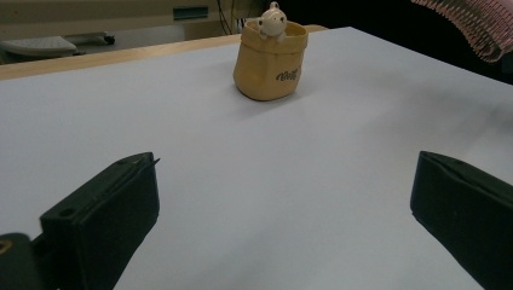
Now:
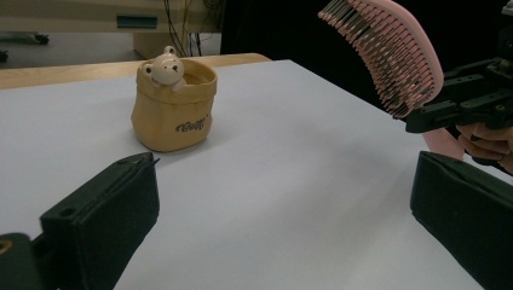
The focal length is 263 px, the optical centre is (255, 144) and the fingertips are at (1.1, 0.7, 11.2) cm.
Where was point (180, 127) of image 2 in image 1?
[280, 76]
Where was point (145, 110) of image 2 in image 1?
[251, 63]
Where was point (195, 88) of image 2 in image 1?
[293, 39]
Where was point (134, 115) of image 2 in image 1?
[237, 71]
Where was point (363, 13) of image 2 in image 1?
out of view
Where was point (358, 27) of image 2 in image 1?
out of view
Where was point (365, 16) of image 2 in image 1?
out of view
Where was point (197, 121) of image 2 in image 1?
[292, 71]
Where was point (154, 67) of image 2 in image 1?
[264, 19]
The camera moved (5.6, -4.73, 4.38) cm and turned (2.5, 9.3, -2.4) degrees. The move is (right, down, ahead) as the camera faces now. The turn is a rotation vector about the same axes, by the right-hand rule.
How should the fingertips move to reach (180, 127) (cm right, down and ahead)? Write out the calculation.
In image 1: (280, 76)
Lens distortion: small
Corrected for the turn = (280, 76) rotated by (-2.5, -9.3, 2.4) degrees = (240, 89)
Shift in x = 240 - 180 = 60 px
Pixels from centre = 240 - 255 = -15 px
Depth = (focal length * move right - pixels from centre * move ahead) / shift = (263 * 5.6 - (-15) * 4.38) / 60 = (1472.8 - (-65.7)) / 60 = 1538.5 / 60 = 25.6 cm
Right of the camera = (x - centre x) * depth / focal length = (180 - 255) * 25.6 / 263 = -7.3 cm
Down from the camera = (y - centre y) * depth / focal length = (127 - 144) * 25.6 / 263 = -1.7 cm
From the fingertips = (right, down, depth) - fingertips = (-7.3, -1.7, 25.6) - (1.1, 0.7, 11.2) = (-8.4, -2.4, 14.4) cm
Would closing now pinch that exact spot? no
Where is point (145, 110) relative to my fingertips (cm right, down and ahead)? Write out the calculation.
In image 1: (251, 63)
Lens distortion: small
Corrected for the turn = (251, 63) rotated by (-2.5, -9.3, 2.4) degrees = (211, 73)
Shift in x = 211 - 145 = 66 px
Pixels from centre = 211 - 255 = -44 px
Depth = (focal length * move right - pixels from centre * move ahead) / shift = (263 * 5.6 - (-44) * 4.38) / 66 = (1472.8 - (-192.72)) / 66 = 1665.52 / 66 = 25.2 cm
Right of the camera = (x - centre x) * depth / focal length = (145 - 255) * 25.2 / 263 = -10.5 cm
Down from the camera = (y - centre y) * depth / focal length = (110 - 144) * 25.2 / 263 = -3.3 cm
From the fingertips = (right, down, depth) - fingertips = (-10.5, -3.3, 25.2) - (1.1, 0.7, 11.2) = (-11.6, -4.0, 14.0) cm
Would closing now pinch that exact spot? no
